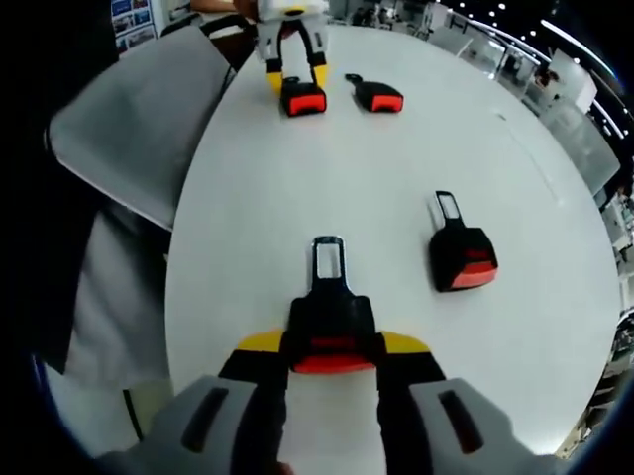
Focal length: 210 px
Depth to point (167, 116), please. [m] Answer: 0.185
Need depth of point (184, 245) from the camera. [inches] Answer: 6.2
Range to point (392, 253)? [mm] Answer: 153
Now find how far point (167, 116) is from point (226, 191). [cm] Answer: 17.1
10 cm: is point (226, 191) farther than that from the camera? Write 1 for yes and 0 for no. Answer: 1
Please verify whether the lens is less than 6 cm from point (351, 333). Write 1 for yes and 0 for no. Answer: 0
